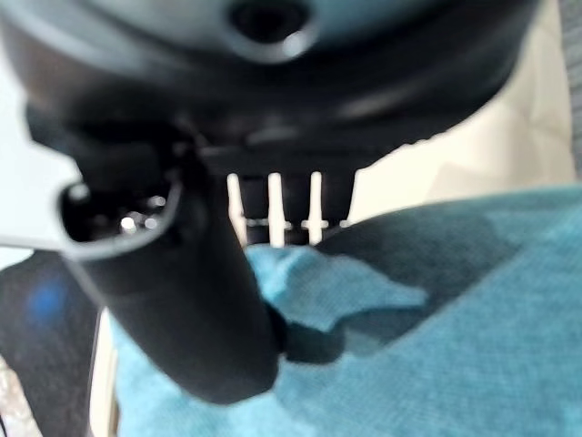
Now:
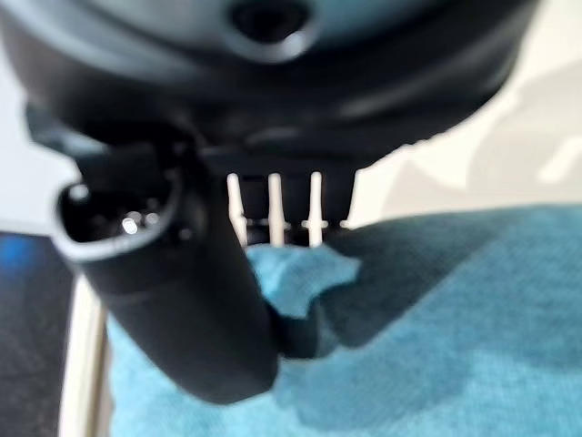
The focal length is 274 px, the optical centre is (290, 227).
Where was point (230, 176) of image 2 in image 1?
on the gripper
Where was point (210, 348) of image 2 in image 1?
on the gripper
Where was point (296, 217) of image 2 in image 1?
moved
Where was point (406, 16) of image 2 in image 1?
on the gripper
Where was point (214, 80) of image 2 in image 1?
on the gripper
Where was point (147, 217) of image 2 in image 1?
on the gripper
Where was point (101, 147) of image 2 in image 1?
on the gripper
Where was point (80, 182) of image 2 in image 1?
on the gripper
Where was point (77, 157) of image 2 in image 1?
on the gripper
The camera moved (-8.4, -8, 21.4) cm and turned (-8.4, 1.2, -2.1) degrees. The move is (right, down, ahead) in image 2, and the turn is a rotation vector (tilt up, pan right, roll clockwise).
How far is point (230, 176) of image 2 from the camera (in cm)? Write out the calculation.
Same point in image 1: it moves with the camera, so can't triangulate
Depth by eye: about 6.7 cm
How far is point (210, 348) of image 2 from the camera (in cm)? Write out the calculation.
Same point in image 1: it moves with the camera, so can't triangulate
Depth by eye: about 7.0 cm
